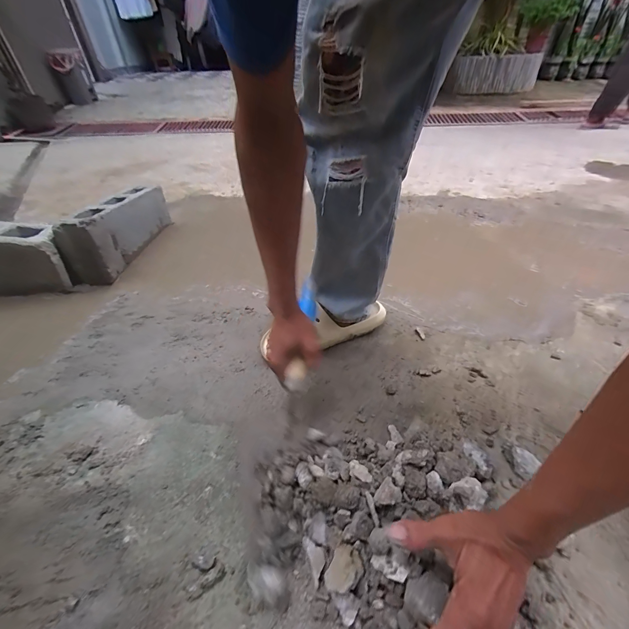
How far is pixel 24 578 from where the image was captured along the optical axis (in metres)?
0.35

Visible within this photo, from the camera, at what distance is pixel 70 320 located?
2.362ft

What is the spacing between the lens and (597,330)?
2.072ft

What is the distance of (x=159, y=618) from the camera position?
321mm

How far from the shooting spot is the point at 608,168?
147.0 cm

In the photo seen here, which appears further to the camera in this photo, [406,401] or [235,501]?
[406,401]

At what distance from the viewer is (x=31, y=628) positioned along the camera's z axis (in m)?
0.32

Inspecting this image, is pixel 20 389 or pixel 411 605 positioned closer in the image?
pixel 411 605

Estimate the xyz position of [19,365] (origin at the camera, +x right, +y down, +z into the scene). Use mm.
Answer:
(-699, 120, 731)

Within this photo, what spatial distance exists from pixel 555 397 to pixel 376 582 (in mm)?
418

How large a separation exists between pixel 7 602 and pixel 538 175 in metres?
2.04

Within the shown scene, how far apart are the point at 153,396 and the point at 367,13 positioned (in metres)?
0.61

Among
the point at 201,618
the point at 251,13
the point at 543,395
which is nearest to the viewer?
the point at 251,13

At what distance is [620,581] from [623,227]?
43.66 inches

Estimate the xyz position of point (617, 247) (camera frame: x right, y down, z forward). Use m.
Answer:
(0.907, -0.201, 0.923)

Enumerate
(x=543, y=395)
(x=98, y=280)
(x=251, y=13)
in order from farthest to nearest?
(x=98, y=280)
(x=543, y=395)
(x=251, y=13)

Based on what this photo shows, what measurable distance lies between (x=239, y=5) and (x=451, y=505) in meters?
0.50

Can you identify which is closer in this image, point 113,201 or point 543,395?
point 543,395

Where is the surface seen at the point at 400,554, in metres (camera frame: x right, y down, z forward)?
(0.088, 0.246, 0.317)

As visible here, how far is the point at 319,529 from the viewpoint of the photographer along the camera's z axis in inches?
14.03

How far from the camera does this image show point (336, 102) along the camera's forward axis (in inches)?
14.69

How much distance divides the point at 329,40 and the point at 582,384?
25.05 inches

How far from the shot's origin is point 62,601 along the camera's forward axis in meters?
0.33
